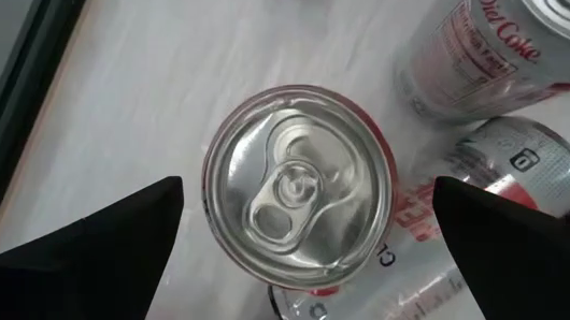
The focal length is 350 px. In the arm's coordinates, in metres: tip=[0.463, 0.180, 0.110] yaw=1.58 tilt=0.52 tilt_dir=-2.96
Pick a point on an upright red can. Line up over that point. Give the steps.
Upright red can: pixel (296, 191)
Spot straight below the gripper: (305, 190)
Error right in the image ≈ -0.002 m
Error up in the image ≈ -0.001 m
Image right, in the arm's axes = (cos(yaw), sin(yaw)) = (cos(1.58), sin(1.58)) = (-0.009, 1.000)
Image up, in the arm's axes = (-sin(yaw), cos(yaw)) = (-1.000, -0.009)
Move = error right · image right + error up · image up = -0.002 · (-0.009, 1.000) + (-0.001) · (-1.000, -0.009) = (0.001, -0.002) m
Goal = tip + move = (0.463, 0.180) + (0.001, -0.002) = (0.464, 0.178) m
Distance to move = √(0.001² + (-0.002)²) = 0.002 m
Lined up already (within 0.02 m)? 0.002 < 0.02, so yes
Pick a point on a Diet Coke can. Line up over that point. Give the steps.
Diet Coke can: pixel (513, 20)
Spot straight below the gripper: (305, 190)
Error right in the image ≈ 0.064 m
Error up in the image ≈ 0.049 m
Image right, in the arm's axes = (cos(yaw), sin(yaw)) = (cos(1.58), sin(1.58)) = (-0.009, 1.000)
Image up, in the arm's axes = (-sin(yaw), cos(yaw)) = (-1.000, -0.009)
Move = error right · image right + error up · image up = 0.064 · (-0.009, 1.000) + 0.049 · (-1.000, -0.009) = (-0.050, 0.064) m
Goal = tip + move = (0.463, 0.180) + (-0.050, 0.064) = (0.413, 0.244) m
Distance to move = √((-0.050)² + 0.064²) = 0.081 m
Lined up already (within 0.02 m)? 0.081 ≥ 0.02, so no
